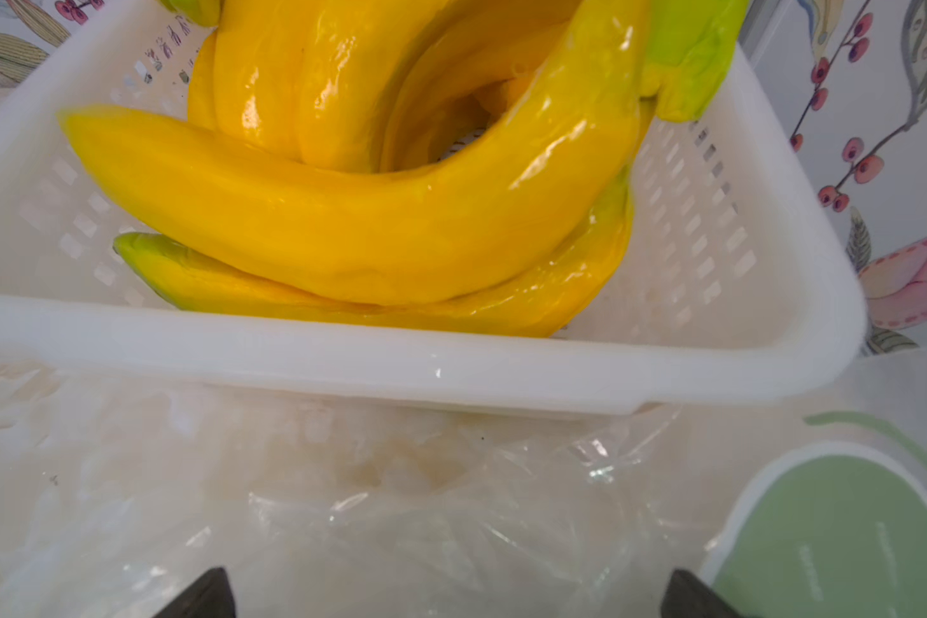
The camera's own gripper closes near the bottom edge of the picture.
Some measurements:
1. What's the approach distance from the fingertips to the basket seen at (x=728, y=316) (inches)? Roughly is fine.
Close to 3 in.
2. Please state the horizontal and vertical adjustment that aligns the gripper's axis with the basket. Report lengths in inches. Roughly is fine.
Adjust 3 in to the right and 1 in up.
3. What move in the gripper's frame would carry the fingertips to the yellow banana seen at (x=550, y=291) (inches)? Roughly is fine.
The hand-frame displacement from the fingertips to the yellow banana seen at (x=550, y=291) is 1 in to the right, 2 in up and 2 in forward.
